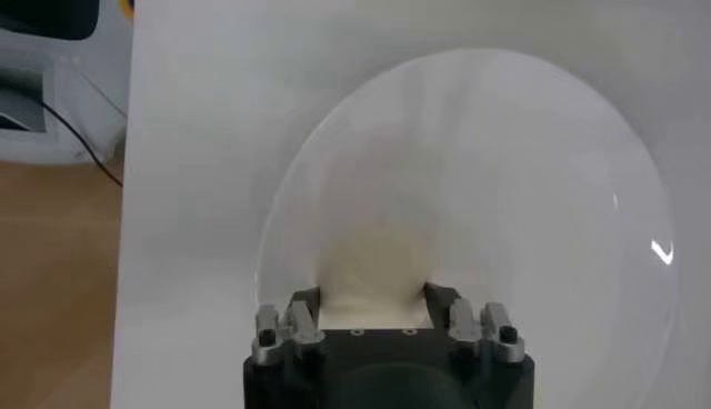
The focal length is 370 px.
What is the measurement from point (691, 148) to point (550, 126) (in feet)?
0.51

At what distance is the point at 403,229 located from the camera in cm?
25.7

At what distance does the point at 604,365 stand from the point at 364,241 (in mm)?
221

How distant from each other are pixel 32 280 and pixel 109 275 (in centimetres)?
17.0

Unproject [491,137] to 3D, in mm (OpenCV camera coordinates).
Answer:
(96, -53, 264)

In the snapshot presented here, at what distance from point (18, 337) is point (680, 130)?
4.252 feet

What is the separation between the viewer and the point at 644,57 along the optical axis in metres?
0.30

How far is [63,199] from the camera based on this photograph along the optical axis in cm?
86.6

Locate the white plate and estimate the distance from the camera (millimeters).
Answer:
(511, 167), 272 millimeters

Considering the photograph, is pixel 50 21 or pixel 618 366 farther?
pixel 50 21

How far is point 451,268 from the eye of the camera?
26.8cm

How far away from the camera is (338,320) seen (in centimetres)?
26.0

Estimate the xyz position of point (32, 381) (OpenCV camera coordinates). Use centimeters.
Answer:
(-79.9, 41.8, 89.2)

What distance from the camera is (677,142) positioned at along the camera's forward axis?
310mm

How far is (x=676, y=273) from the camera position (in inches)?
12.44

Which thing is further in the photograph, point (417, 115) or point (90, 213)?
point (90, 213)

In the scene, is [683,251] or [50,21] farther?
[50,21]

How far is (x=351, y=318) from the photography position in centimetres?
26.1
